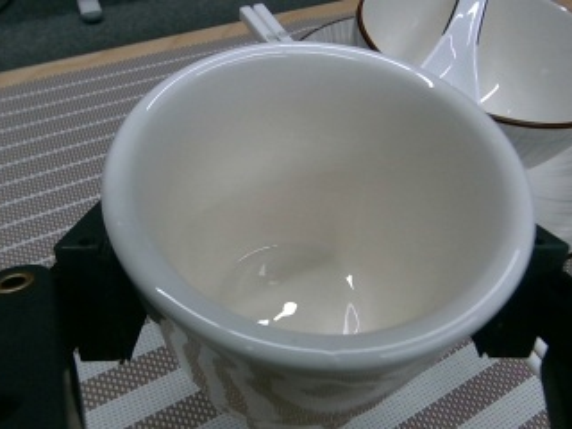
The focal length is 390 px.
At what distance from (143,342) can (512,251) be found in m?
0.140

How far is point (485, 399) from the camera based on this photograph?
0.535 ft

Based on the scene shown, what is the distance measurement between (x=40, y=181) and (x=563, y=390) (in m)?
0.219

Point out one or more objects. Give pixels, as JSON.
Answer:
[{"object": "glossy white cup", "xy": [320, 233]}]

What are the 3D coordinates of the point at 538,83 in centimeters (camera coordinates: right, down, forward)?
(12.6, -6.5, 19.7)

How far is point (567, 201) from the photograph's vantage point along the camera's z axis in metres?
0.202

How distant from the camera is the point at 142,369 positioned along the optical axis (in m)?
0.153

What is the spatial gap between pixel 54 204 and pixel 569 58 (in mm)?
259

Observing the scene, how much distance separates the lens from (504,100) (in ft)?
0.670

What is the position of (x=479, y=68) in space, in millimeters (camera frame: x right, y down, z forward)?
(101, -76, 206)

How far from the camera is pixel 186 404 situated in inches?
5.83

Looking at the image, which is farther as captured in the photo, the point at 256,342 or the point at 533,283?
the point at 533,283

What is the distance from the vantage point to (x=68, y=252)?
6.9 cm

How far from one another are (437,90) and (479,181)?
2.4cm

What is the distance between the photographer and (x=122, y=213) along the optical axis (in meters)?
0.068

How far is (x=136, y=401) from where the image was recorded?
14.7 cm

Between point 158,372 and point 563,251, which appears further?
point 158,372

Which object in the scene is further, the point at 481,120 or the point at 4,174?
the point at 4,174
